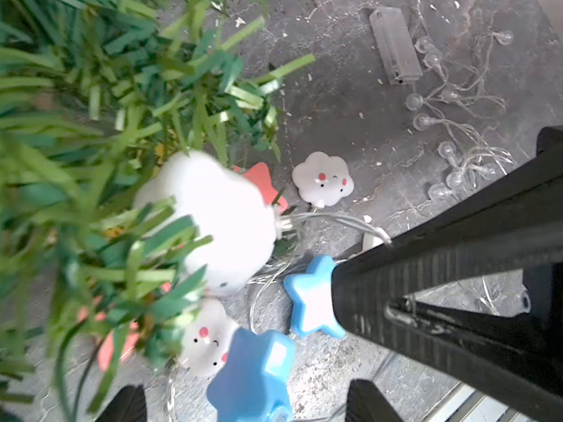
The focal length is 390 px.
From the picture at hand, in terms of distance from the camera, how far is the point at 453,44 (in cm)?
47.5

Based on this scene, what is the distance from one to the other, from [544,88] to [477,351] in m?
0.55

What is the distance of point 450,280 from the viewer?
9.9 cm

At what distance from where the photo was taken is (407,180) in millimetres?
390

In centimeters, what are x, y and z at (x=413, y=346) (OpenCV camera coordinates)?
(3.4, 3.3, 10.9)

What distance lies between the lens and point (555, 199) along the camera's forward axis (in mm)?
90

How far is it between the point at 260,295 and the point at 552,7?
672mm

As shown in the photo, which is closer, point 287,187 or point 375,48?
point 287,187

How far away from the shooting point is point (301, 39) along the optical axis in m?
0.38

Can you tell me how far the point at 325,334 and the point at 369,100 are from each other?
0.709 ft

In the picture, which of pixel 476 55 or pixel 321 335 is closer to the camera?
pixel 321 335

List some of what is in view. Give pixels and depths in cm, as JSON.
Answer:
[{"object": "blue star bulb", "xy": [249, 393], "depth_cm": 19.3}]

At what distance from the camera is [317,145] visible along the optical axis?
0.35 meters

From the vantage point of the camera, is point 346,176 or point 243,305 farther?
point 346,176

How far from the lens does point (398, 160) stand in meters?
0.39

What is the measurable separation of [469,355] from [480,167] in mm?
381

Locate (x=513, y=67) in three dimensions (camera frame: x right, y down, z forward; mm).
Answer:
(290, -172, 517)

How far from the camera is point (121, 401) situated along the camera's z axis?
3.31 inches
